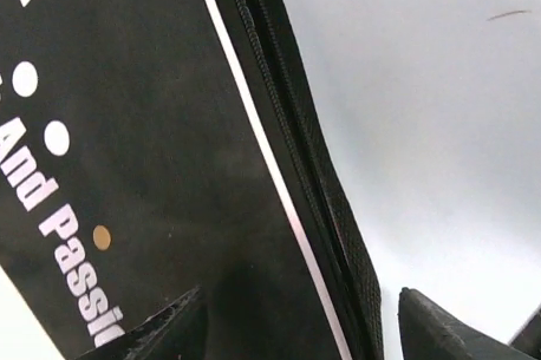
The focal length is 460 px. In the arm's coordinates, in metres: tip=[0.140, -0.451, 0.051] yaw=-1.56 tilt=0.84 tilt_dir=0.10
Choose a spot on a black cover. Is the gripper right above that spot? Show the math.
Black cover: at (160, 162)
Spot straight below the gripper: (305, 301)
Error right in the picture ≈ -0.050 m
Error up in the picture ≈ 0.047 m
Picture right, in the arm's axes = (cos(yaw), sin(yaw)) = (cos(-1.56), sin(-1.56)) = (0.011, -1.000)
Picture up, in the arm's axes = (-sin(yaw), cos(yaw)) = (1.000, 0.011)
Move = error right × picture right + error up × picture up = -0.050 × (0.011, -1.000) + 0.047 × (1.000, 0.011) = (0.046, 0.051) m
Target = tip + move = (0.140, -0.451) + (0.046, 0.051) = (0.186, -0.400) m
Distance to move = √(0.046² + 0.051²) = 0.069 m
Lined up (within 0.02 m)? 0.069 ≥ 0.02, so no
